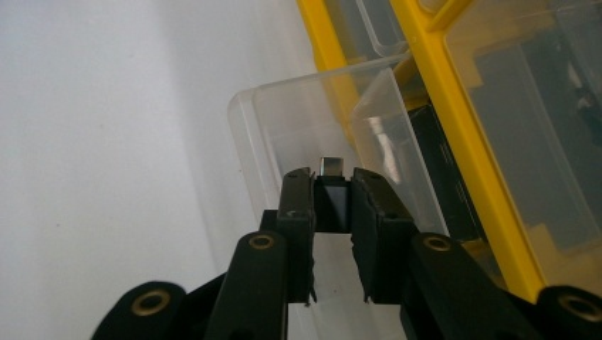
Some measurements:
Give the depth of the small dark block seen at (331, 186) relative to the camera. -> 3.5 inches
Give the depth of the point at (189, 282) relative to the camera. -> 8.3 inches
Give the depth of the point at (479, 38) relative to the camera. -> 5.1 inches
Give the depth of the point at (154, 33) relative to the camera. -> 9.5 inches
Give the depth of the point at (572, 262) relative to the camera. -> 4.7 inches
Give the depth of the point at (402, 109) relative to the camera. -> 5.8 inches
